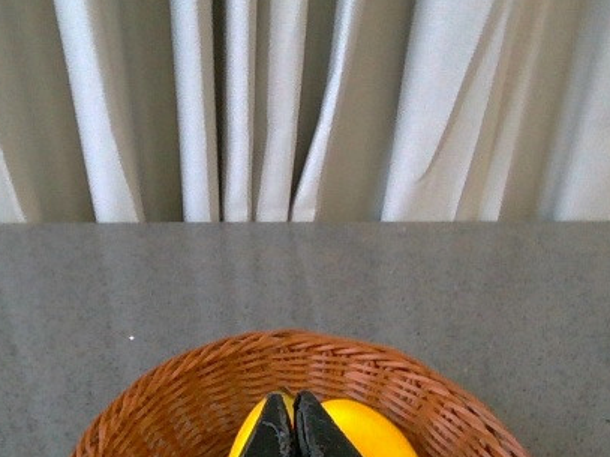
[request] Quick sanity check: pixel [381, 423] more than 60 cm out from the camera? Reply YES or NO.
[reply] NO
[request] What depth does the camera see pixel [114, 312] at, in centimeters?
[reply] Close to 50.3 cm.
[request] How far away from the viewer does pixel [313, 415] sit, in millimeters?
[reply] It's about 89 mm away.
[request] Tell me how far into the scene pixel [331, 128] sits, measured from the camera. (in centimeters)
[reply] Roughly 59.5 cm.
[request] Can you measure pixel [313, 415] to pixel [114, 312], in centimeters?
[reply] Around 44.9 cm, point to point.
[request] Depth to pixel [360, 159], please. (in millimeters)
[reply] Somewhere near 648 mm.
